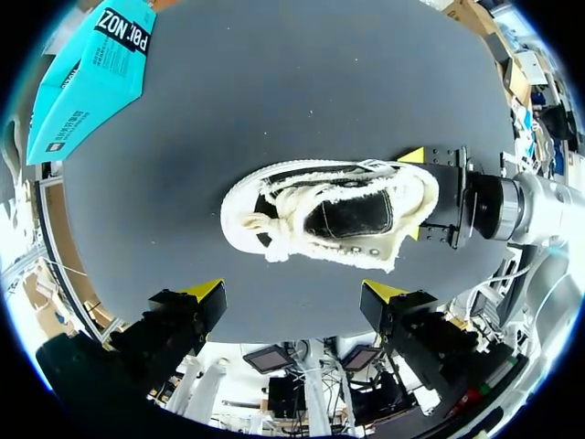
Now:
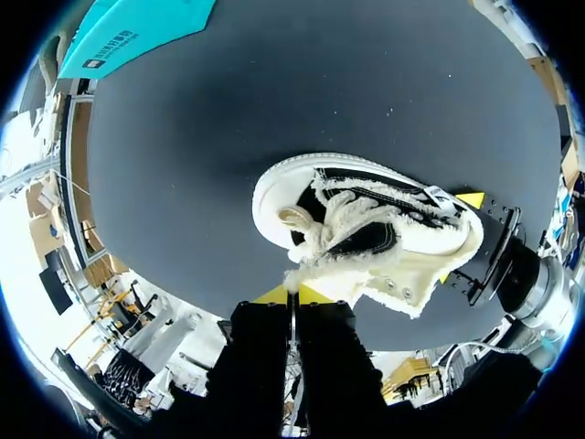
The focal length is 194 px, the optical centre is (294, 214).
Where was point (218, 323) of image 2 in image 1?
[245, 358]
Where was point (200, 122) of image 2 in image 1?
[162, 175]
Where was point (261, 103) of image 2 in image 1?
[206, 144]
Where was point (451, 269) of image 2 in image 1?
[418, 223]
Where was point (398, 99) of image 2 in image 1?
[317, 97]
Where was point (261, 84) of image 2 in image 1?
[201, 128]
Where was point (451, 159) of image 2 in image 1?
[383, 129]
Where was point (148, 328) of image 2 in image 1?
[182, 387]
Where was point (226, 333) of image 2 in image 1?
[256, 365]
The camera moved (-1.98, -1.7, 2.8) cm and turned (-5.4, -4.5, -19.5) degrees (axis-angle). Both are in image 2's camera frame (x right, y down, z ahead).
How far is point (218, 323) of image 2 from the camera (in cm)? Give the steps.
Same point in image 1: (245, 358)
Lens distortion: too large to triangulate
Depth by eye ≈ 94.9 cm
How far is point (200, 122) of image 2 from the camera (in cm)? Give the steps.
Same point in image 1: (162, 175)
Lens distortion: too large to triangulate
Depth by eye ≈ 20.0 cm
